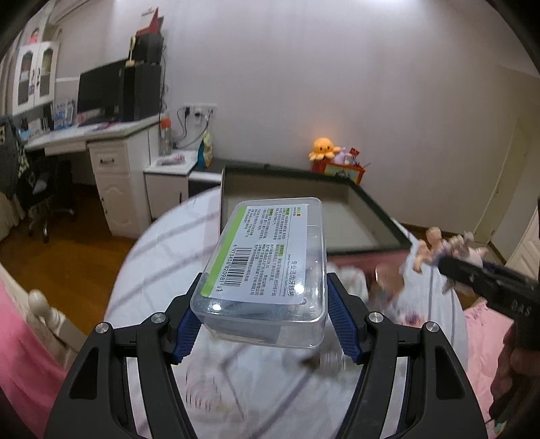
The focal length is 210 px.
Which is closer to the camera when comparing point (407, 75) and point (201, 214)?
point (201, 214)

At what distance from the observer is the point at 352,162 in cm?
134.2

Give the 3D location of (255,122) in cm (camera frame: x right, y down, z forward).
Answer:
(-5.8, -66.8, 128.5)

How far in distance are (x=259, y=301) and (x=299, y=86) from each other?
4.670 feet

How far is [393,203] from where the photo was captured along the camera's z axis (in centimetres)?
163.4

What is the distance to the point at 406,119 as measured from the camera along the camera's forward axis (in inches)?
47.48

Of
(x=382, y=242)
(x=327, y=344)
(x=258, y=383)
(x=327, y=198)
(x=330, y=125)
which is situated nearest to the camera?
(x=258, y=383)

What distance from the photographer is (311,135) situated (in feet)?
4.377

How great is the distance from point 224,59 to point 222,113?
39.5 centimetres

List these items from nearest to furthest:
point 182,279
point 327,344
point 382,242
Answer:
point 327,344 < point 182,279 < point 382,242

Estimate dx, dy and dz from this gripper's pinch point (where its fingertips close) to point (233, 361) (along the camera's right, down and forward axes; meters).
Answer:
(-0.028, 0.091, 0.026)

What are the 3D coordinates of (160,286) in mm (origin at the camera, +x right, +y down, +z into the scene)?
(-118, 73, 208)

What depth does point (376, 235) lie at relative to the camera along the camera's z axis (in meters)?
0.337

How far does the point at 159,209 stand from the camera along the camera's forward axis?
1236 mm

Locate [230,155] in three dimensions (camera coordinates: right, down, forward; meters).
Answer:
(-0.241, -0.474, 1.413)

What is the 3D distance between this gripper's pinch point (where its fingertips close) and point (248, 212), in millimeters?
42

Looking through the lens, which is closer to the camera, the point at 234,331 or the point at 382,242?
the point at 234,331

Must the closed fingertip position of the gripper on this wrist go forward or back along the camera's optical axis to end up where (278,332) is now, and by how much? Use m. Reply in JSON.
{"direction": "back", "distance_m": 0.050}

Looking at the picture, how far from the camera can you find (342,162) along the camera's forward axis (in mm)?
1253

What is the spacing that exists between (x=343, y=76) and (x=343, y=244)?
1.338 metres

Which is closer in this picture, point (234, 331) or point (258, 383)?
point (234, 331)

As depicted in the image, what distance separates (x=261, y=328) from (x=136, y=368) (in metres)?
0.151

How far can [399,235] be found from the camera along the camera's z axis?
11.12 inches

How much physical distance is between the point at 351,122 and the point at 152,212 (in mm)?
1515

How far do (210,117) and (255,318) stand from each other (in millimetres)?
1442

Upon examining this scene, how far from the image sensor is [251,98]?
119.4cm

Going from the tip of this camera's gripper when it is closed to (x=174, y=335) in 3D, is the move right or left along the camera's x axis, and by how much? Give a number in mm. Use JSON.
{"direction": "left", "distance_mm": 34}
